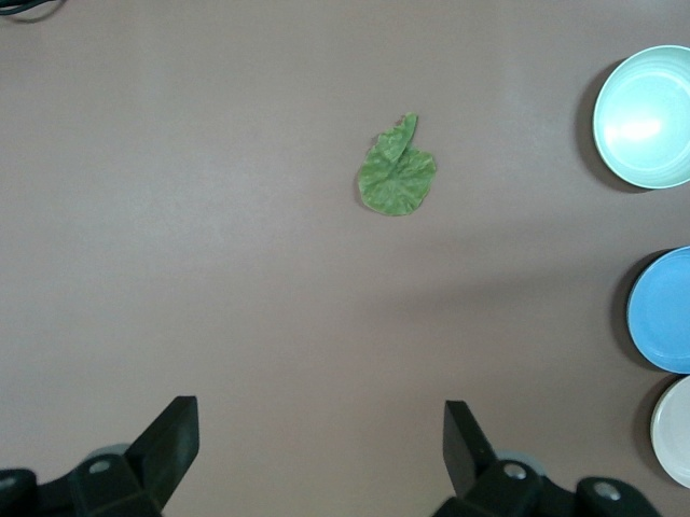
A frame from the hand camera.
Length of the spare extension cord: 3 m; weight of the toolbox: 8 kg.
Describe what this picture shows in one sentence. A green leaf lies on a plain greyish-beige surface, with round dishes at the right edge and black gripper fingers at the bottom.
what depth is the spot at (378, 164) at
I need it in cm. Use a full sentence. The distance from the camera to the spot at (378, 164) is 61.7 centimetres.
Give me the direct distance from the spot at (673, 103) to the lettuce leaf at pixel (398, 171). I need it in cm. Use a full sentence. Measured in 3D, the distance from the spot at (673, 103) to the lettuce leaf at pixel (398, 171) is 42.1 centimetres.
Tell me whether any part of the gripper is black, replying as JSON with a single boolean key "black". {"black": true}
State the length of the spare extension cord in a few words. 3 m
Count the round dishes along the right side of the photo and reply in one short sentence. There are three round dishes.
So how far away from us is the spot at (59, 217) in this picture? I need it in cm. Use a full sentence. The camera sees the spot at (59, 217) at a depth of 62.3 centimetres.
